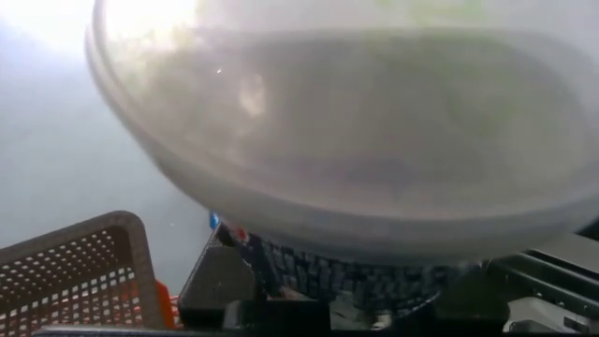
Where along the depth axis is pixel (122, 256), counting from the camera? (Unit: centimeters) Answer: Pixel (122, 256) lies at roughly 38.0 centimeters from the camera.
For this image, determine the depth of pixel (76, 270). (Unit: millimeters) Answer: Relative to the camera, pixel (76, 270) sits at a depth of 365 millimeters.
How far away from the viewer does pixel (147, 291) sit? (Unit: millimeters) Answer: Pixel (147, 291) sits 326 millimeters from the camera.
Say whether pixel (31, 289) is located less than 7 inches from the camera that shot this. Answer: No.
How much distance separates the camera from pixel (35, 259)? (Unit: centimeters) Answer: Relative to the camera, pixel (35, 259) sits at a depth of 33.2 centimeters.
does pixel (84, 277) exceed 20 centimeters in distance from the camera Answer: Yes.
